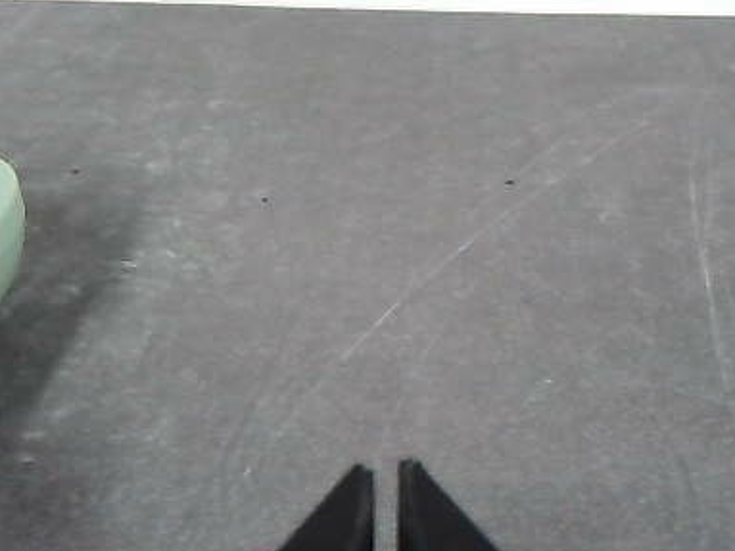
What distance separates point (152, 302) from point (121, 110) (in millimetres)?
203

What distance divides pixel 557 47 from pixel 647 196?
8.81 inches

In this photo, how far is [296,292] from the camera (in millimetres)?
362

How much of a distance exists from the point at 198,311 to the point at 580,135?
26.0 centimetres

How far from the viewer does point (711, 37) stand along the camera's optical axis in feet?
2.120

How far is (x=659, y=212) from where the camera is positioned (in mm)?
424

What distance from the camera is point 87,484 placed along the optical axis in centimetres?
27.2

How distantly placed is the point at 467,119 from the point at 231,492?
0.307 meters

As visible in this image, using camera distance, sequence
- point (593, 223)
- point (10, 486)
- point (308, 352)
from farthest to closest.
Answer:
1. point (593, 223)
2. point (308, 352)
3. point (10, 486)

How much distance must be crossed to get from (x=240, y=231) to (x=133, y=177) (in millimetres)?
80

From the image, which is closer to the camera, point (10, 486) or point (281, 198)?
point (10, 486)

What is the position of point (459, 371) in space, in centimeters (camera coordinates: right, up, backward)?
(3.4, -3.6, -32.1)

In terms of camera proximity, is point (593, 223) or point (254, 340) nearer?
point (254, 340)

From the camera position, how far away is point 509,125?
1.664ft

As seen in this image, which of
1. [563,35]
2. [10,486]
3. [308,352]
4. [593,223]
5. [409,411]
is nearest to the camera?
[10,486]

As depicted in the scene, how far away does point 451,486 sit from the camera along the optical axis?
0.274 meters

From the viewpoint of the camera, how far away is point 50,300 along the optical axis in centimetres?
35.4

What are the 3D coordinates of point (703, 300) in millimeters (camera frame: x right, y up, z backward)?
(141, -11, -362)

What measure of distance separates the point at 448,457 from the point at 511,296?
9.9 centimetres

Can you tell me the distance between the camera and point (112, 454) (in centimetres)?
28.3

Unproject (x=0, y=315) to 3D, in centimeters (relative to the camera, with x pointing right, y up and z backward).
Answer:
(-14.4, -1.6, -34.5)

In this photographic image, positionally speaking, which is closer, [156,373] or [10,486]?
[10,486]

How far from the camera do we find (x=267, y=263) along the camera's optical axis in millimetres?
380
